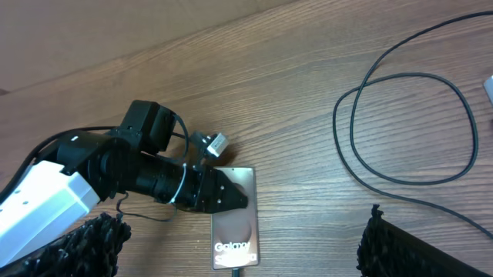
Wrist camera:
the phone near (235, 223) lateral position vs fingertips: 2 cm to the left
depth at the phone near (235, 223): 44 cm
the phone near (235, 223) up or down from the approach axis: down
